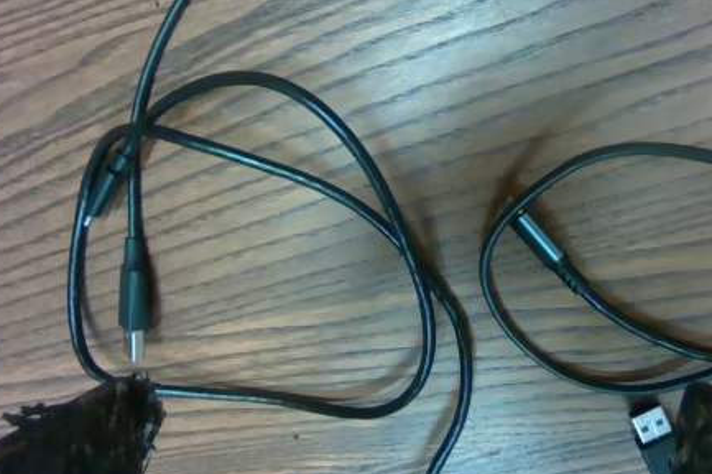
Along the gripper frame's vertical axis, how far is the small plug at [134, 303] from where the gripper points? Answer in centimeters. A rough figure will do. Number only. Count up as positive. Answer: -5
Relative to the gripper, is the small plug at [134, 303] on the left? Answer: yep
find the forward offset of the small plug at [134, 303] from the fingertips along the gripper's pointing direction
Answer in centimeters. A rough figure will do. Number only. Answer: 10
